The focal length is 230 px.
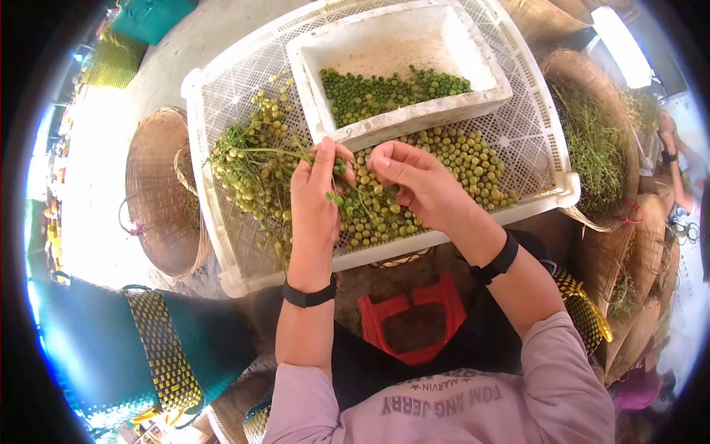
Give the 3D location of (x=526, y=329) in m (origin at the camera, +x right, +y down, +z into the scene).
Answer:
(0.231, 0.148, 0.260)

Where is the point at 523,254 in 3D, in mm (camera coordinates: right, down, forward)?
(193, 30, 245)

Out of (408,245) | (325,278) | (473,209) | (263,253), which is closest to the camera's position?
(473,209)

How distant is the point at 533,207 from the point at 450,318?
43.2 cm

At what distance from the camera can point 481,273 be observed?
27.5 centimetres

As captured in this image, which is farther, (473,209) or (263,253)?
(263,253)

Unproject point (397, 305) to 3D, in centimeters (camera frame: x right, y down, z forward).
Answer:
(9.2, 28.3, 83.2)

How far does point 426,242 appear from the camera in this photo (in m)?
0.38

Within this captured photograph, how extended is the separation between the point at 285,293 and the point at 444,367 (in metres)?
0.43

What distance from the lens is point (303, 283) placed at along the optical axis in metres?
0.25

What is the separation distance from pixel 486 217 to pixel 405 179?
4.17 inches

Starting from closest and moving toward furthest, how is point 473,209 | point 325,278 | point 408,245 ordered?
point 473,209 → point 325,278 → point 408,245

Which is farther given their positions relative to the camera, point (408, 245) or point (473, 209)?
point (408, 245)

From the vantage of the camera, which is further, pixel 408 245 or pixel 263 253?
pixel 263 253

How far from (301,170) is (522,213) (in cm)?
37.8

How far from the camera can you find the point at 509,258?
0.783 feet

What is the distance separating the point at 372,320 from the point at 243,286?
1.651 ft

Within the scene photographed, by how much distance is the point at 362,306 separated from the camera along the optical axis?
935 millimetres

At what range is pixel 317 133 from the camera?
0.981 feet

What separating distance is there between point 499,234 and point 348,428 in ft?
0.96

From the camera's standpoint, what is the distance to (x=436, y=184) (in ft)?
0.74

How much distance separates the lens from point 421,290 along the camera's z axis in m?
0.80

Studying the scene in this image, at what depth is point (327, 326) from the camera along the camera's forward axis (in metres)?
0.31
